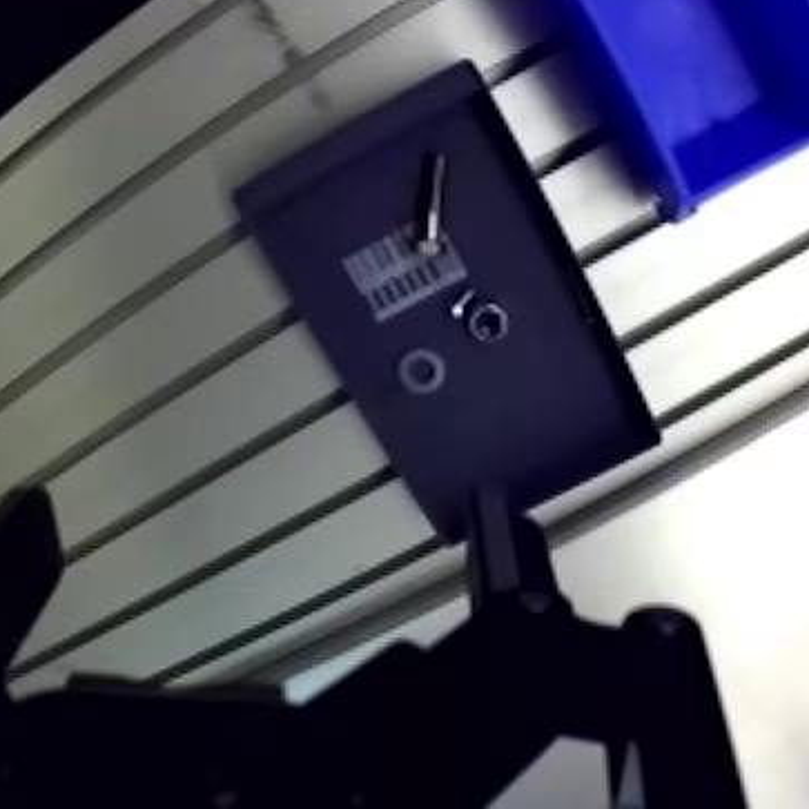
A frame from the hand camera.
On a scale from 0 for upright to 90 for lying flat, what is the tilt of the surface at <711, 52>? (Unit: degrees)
89 degrees
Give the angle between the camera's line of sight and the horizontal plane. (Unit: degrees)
71 degrees
